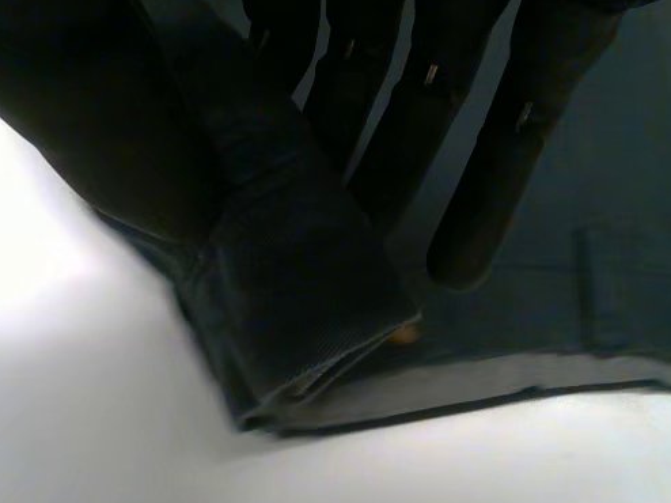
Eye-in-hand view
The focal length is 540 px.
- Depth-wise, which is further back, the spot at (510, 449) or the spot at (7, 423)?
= spot at (510, 449)
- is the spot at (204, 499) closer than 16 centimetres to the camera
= no
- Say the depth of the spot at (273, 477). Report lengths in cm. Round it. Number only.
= 25
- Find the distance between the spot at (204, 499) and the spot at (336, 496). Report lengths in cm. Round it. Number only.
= 6
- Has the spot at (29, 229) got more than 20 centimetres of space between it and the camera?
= yes
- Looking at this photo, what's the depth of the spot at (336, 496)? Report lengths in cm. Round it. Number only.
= 25
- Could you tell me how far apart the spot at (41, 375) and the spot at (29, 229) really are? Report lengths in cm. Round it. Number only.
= 7
